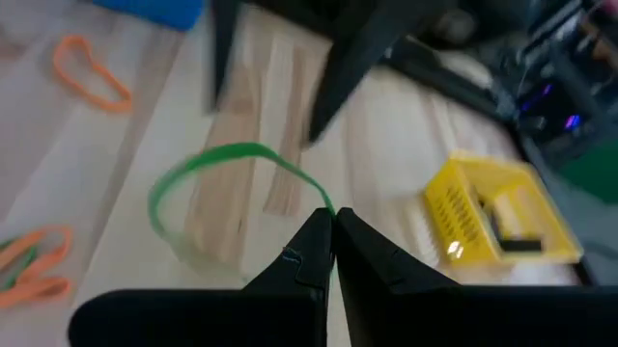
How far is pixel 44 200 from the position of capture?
18.1cm

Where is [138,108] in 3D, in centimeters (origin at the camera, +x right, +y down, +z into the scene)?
(-13.1, -4.9, 24.1)

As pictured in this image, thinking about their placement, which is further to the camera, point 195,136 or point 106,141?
point 195,136

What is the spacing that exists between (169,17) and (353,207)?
247 mm

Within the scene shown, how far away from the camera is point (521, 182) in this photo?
38.4 centimetres

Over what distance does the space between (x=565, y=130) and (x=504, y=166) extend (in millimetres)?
3090

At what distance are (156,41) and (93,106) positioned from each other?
96mm

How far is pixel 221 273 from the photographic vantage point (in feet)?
0.68

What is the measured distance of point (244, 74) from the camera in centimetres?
31.8

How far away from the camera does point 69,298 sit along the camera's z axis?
0.536 feet

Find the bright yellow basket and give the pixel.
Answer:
(502, 217)

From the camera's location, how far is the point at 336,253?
9.4cm

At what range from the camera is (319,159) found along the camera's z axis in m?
0.30

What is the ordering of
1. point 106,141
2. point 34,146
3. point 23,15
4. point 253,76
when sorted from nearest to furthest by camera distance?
point 34,146, point 106,141, point 23,15, point 253,76

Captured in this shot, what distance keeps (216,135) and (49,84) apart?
118mm

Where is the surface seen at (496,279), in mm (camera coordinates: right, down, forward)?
(203, 116, 337)

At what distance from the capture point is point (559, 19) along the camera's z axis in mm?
3443
